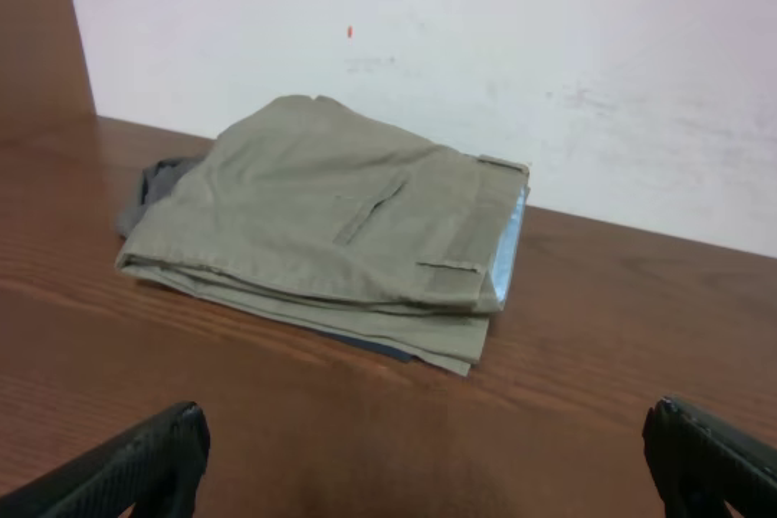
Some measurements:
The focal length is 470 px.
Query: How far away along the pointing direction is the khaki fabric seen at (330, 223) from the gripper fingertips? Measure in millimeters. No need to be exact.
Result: 272
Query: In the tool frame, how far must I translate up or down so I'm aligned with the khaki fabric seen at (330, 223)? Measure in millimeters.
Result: down 64
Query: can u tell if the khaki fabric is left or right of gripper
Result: left
